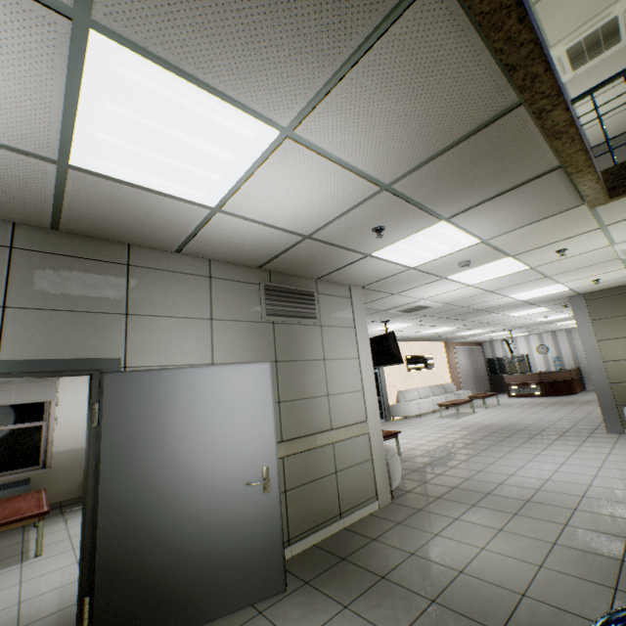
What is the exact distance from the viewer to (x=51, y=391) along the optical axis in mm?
6180

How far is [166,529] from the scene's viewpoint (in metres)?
2.53

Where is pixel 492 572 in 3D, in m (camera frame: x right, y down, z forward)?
(1.60, 2.32, 2.80)

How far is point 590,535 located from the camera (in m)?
3.22

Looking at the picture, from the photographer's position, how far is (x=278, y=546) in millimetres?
2842

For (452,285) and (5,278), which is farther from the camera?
(452,285)

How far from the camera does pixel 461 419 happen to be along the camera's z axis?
11305 millimetres

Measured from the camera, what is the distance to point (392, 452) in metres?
5.01

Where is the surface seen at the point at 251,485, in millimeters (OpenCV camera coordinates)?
(-560, 1583, 2869)

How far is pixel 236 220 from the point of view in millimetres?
2812

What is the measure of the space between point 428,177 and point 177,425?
295 cm

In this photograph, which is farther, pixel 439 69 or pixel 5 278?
pixel 5 278

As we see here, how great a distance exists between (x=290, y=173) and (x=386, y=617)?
3.43 metres

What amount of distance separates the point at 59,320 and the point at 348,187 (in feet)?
8.52

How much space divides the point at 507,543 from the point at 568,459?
361 cm

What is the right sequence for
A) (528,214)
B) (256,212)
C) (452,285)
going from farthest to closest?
(452,285), (528,214), (256,212)

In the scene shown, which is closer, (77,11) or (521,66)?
(77,11)

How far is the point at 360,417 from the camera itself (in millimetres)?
4609

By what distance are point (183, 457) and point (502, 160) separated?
351cm

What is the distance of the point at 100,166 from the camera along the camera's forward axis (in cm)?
201

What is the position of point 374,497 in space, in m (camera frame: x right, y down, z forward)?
(0.86, 2.60, 4.42)

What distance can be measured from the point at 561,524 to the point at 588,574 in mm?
951

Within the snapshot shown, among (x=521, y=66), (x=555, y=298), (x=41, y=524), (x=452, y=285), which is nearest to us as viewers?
(x=521, y=66)
